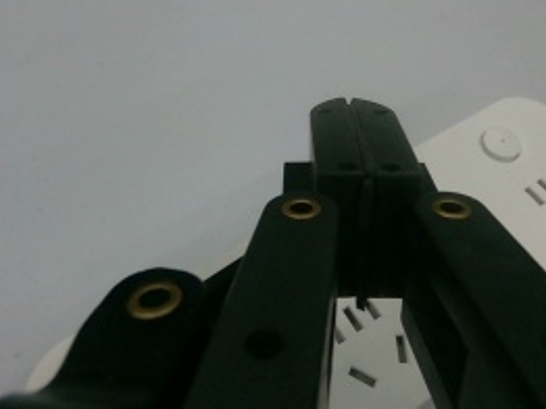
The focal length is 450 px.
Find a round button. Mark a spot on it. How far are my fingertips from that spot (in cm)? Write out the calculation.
Where the fingertips would meet: pixel (357, 166), depth ~ 11.2 cm
Round button: pixel (503, 147), depth ~ 17.0 cm
Ahead = object depth - fingertip depth = 17.0 - 11.2 = 5.8 cm
Right of the fingertips ~ 6.0 cm
Down from the fingertips ~ -0.6 cm
Straight-line distance = sqrt(ahead**2 + right**2 + down**2) = sqrt(5.8**2 + 6.0**2 + (-0.6)**2) = 8.4 cm
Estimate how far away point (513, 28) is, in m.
0.262
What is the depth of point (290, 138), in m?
0.212
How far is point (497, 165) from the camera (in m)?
0.167
